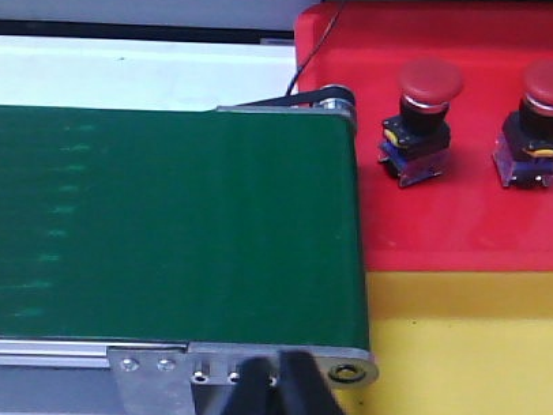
width across the red button located at 432,80:
0.035 metres
the red button located at 432,80 depth estimate:
0.381 metres
